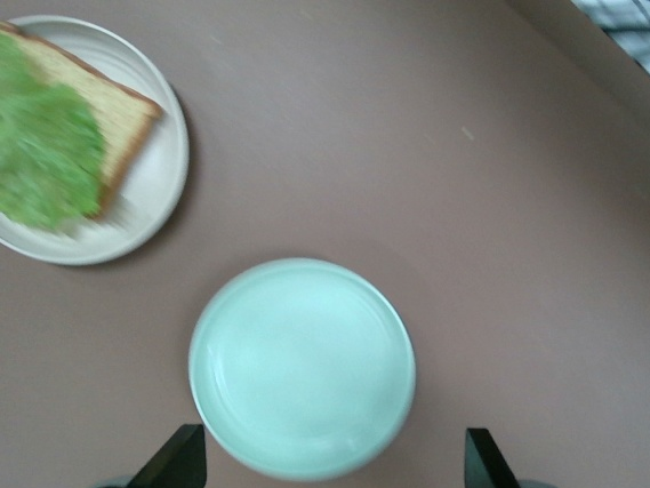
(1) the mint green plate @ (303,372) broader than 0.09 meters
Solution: yes
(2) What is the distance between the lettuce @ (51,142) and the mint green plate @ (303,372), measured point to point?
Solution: approx. 0.280 meters
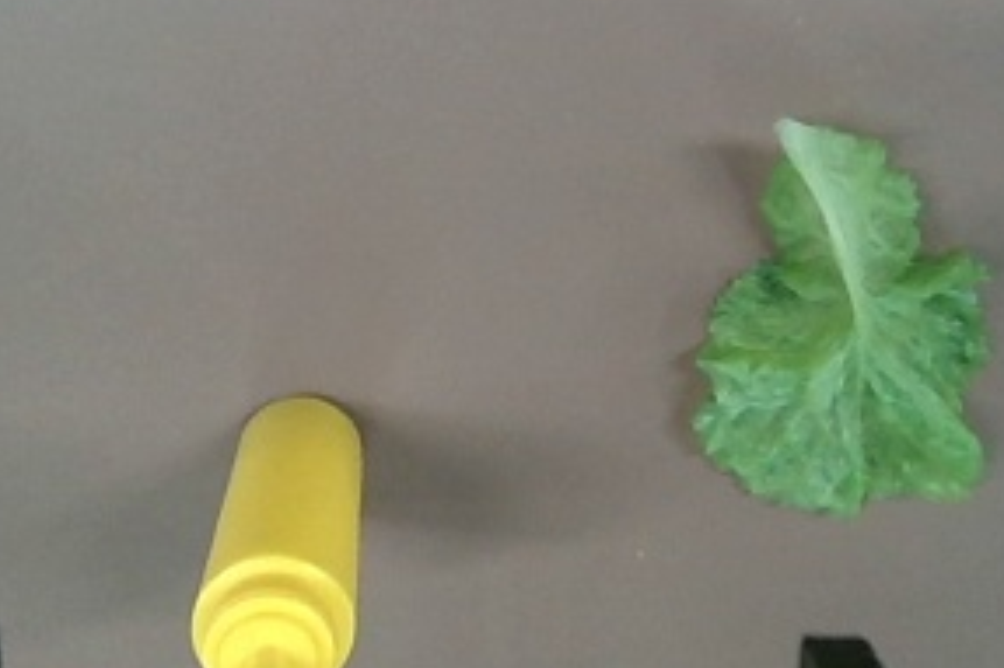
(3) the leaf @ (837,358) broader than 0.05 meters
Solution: yes
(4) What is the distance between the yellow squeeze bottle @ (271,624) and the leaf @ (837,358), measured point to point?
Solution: approx. 0.231 meters
